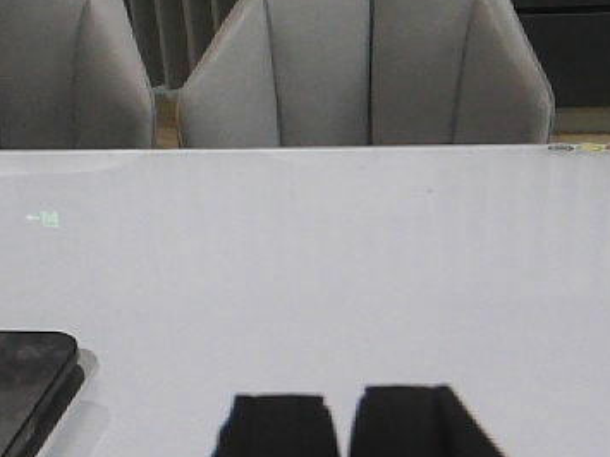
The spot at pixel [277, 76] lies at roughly 116 centimetres from the camera.
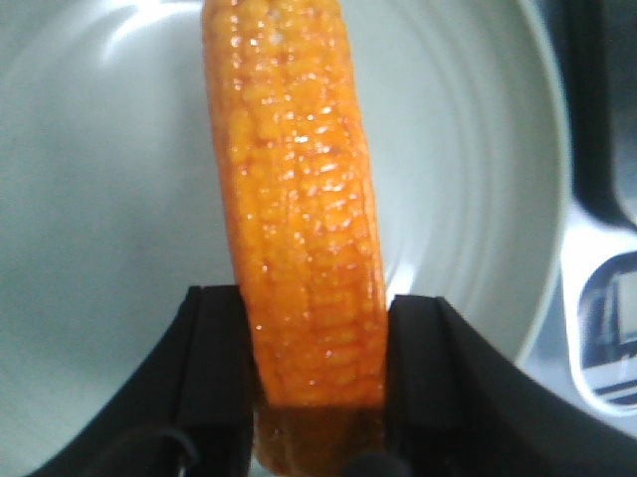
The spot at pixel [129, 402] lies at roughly 8 centimetres from the camera.
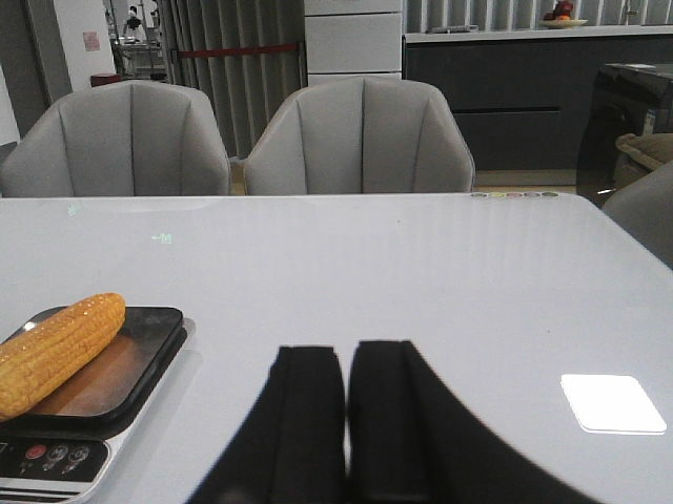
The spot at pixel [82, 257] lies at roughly 69 centimetres from the camera.
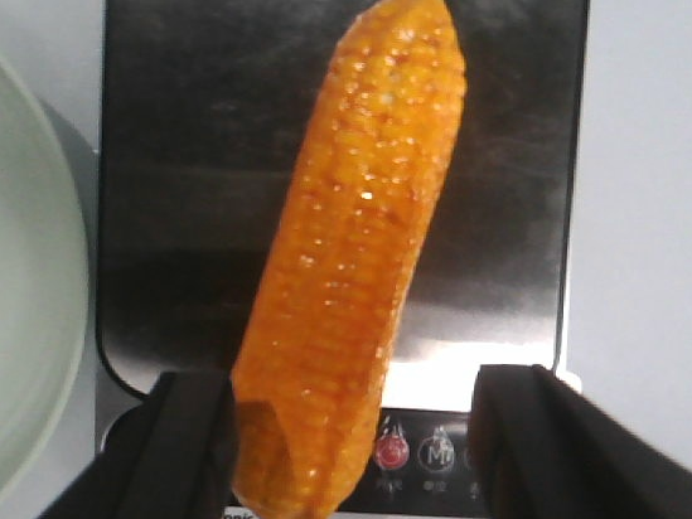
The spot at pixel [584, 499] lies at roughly 8 centimetres from the camera.
